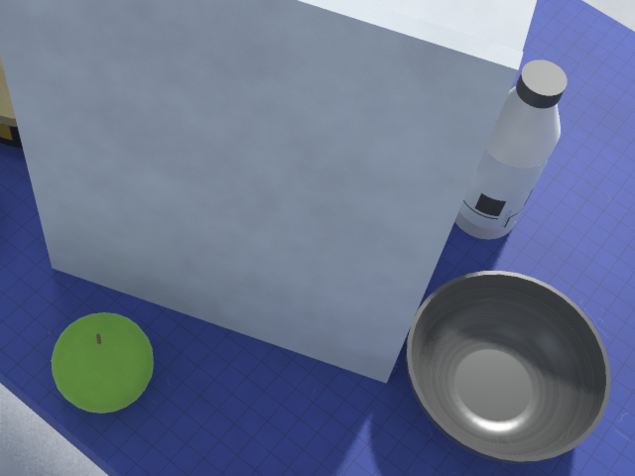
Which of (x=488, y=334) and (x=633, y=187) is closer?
(x=488, y=334)

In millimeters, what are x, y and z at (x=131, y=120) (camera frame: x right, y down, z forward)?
(-98, -62, 523)

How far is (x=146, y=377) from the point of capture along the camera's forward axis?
0.628 meters

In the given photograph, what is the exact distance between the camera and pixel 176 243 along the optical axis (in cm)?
61.6

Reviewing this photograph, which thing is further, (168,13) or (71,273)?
(71,273)

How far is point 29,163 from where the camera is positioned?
1.945 ft

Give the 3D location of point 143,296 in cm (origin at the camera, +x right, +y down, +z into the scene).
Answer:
(-12.2, 4.1, 69.2)

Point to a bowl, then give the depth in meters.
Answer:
(507, 367), 0.695 meters

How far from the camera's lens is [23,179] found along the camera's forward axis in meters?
0.738

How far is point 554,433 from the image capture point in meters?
0.661

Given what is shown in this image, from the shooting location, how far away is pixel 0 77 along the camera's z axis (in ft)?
2.433

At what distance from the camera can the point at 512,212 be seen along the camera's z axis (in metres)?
0.727

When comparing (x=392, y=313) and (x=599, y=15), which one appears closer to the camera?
(x=392, y=313)

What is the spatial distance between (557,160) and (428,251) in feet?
1.008

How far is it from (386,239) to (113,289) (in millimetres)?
244

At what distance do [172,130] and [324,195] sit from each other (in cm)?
8.7

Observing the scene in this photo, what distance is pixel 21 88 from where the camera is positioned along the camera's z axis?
0.532 m

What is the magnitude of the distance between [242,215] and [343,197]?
73 millimetres
